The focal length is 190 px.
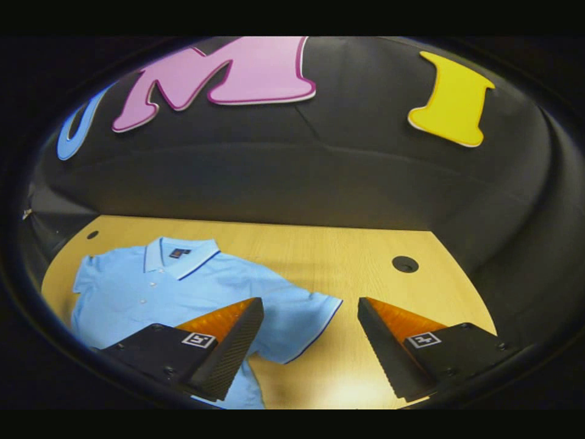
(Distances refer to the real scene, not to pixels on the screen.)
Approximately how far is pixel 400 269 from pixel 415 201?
180mm

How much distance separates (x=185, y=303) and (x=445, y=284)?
47.6 centimetres

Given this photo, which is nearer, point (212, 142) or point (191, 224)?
point (212, 142)

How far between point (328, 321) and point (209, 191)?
361 millimetres

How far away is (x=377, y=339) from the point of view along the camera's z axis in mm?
81

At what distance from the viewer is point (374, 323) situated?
0.301 ft

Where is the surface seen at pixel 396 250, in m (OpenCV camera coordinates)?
(0.223, 0.073, 0.346)

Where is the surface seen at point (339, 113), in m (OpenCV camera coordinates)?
(0.066, -0.186, 0.227)

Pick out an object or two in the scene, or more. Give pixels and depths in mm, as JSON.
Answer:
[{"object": "light wooden tabletop", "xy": [309, 256], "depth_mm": 342}]

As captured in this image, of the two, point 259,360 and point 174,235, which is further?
point 174,235

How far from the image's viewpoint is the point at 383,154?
0.27 metres

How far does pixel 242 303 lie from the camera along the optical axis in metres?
0.13

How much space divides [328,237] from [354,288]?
15.4 cm

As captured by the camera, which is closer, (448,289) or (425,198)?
(448,289)

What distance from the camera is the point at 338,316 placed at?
8.64 inches

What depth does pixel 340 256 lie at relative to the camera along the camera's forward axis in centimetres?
33.6

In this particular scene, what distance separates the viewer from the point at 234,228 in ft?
1.39

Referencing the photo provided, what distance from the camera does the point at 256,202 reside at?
39.3 centimetres
